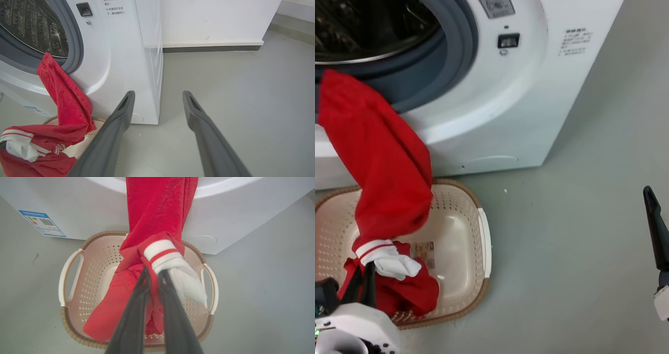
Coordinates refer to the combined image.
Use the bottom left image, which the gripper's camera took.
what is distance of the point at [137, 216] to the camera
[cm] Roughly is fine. 24 cm.
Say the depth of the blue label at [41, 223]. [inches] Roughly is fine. 13 in.
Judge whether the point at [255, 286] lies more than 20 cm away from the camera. Yes.
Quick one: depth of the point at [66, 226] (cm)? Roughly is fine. 34 cm.
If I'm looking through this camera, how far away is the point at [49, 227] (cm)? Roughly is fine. 35 cm.
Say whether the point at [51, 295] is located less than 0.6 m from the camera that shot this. Yes.
